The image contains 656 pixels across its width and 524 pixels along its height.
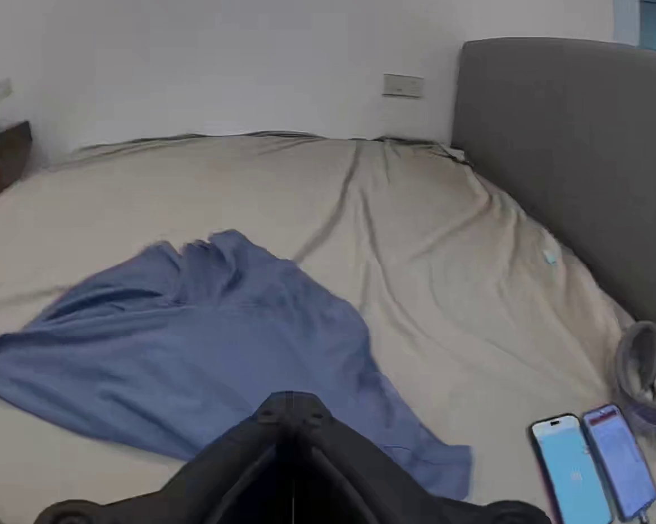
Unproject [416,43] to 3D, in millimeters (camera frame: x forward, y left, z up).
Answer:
(1140, -402, 930)

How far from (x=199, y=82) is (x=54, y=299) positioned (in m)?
1.177

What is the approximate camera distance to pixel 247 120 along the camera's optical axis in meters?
1.324

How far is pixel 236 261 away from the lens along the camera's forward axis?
1.721 feet

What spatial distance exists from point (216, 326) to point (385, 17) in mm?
1358

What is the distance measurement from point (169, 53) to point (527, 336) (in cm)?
159.8

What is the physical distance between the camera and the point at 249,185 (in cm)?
84.8

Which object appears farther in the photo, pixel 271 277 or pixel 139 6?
pixel 139 6

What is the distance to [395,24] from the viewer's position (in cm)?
109.5

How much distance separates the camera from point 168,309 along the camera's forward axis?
1.380 ft

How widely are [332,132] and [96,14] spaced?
4.305 ft

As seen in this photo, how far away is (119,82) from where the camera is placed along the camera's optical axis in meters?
1.146

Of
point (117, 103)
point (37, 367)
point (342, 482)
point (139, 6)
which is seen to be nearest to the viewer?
point (342, 482)

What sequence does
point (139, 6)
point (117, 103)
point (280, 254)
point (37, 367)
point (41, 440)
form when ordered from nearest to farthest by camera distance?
point (41, 440) < point (37, 367) < point (280, 254) < point (139, 6) < point (117, 103)

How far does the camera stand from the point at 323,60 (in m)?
1.189

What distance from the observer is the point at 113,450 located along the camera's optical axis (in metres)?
0.248

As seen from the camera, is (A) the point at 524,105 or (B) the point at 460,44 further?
(B) the point at 460,44

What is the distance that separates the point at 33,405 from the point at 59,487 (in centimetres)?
12.5

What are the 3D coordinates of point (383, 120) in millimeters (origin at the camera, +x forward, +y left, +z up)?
(1345, -259, 635)

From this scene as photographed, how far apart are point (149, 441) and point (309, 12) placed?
57.67 inches

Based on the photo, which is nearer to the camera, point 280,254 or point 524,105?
point 280,254

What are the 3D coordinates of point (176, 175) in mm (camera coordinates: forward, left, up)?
(911, 475, 278)

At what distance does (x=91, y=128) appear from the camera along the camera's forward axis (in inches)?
49.39
